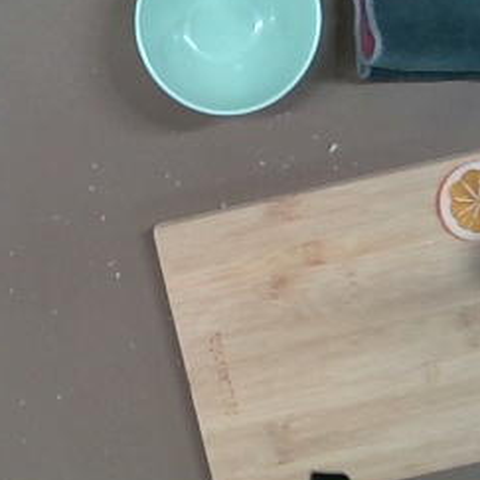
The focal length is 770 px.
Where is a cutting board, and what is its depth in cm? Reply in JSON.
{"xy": [340, 348], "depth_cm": 56.9}
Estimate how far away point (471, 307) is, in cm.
56.2
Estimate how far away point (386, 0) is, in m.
0.515
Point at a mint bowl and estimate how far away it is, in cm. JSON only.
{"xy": [226, 0], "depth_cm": 52.3}
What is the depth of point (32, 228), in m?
0.570
